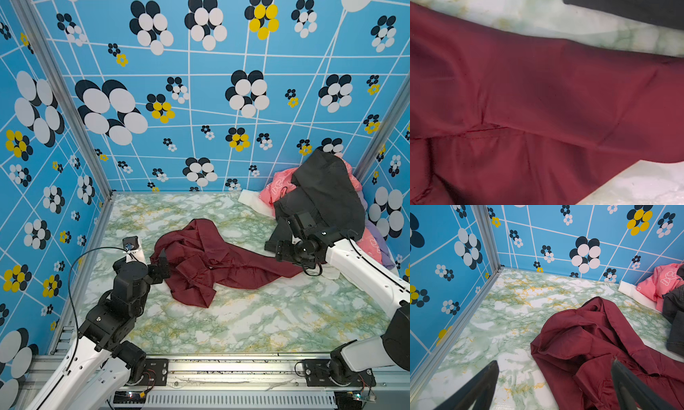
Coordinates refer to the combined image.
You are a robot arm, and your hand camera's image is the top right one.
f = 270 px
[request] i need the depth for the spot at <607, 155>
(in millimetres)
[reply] 209 mm
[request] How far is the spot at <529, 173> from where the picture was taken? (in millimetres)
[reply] 240 mm
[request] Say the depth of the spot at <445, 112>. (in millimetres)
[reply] 250 mm
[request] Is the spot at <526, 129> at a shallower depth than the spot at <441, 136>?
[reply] yes
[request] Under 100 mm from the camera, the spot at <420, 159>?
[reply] no
